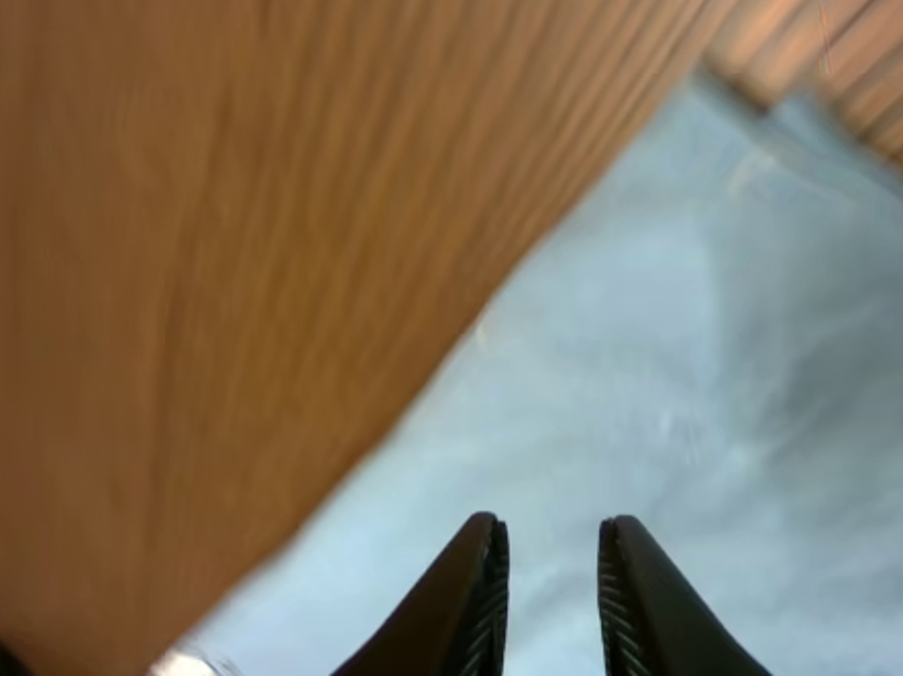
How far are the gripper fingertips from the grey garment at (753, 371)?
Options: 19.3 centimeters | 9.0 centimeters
9.0 centimeters
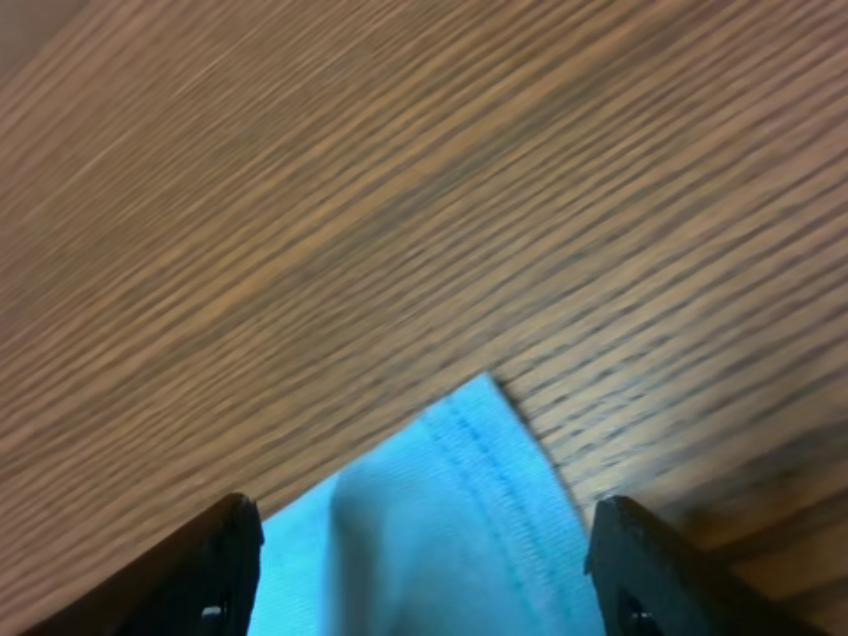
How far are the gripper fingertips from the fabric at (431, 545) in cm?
1.8 centimeters
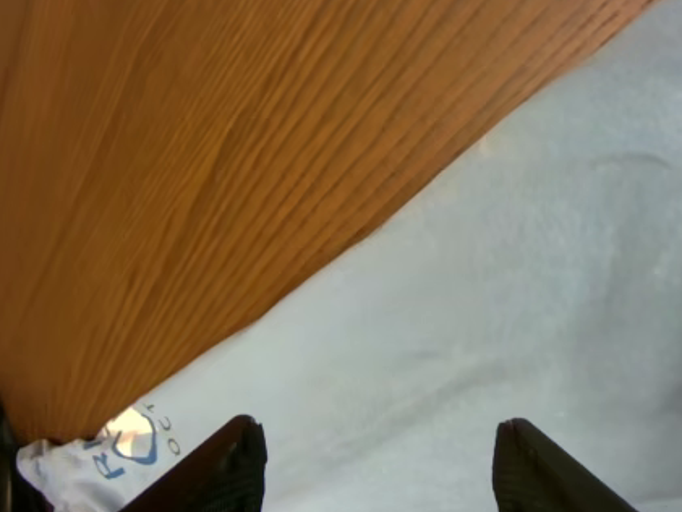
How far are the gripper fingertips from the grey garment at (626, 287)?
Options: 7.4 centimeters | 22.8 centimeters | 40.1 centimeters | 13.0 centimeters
13.0 centimeters
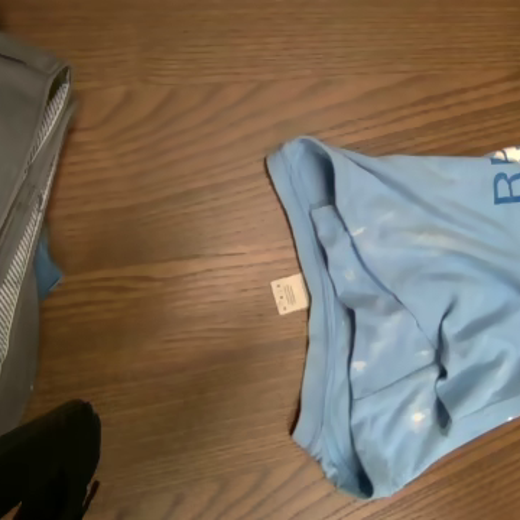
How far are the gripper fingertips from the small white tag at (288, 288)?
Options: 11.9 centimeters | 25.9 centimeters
25.9 centimeters
